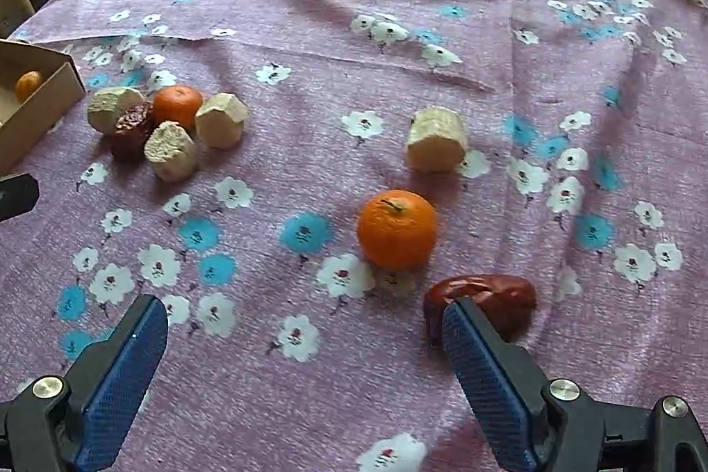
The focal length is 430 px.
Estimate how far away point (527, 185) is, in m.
0.209
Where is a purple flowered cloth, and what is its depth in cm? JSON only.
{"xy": [308, 457], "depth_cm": 14.7}
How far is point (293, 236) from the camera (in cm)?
21.0
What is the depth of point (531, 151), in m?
0.221
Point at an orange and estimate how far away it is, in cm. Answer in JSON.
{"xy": [397, 228], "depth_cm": 17.7}
